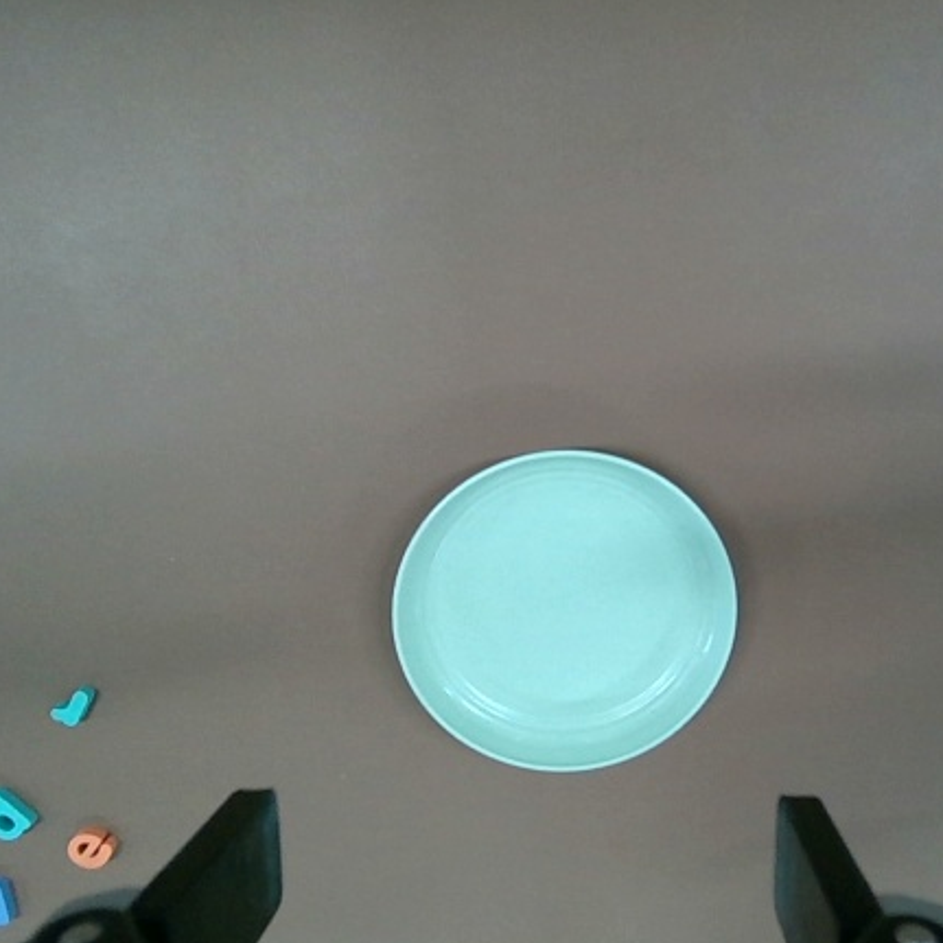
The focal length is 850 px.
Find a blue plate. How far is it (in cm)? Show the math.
Location: (565, 600)
Edges: (392, 611), (736, 611)
Span in pixels = 736 - 392 = 344 px
True span ≈ 19.8 cm
Depth = focal length * true span / span in pixels = 850 * 19.8 / 344 = 48.9 cm
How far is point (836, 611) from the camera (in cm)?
51.9
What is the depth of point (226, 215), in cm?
44.2
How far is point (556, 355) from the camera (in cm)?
47.0
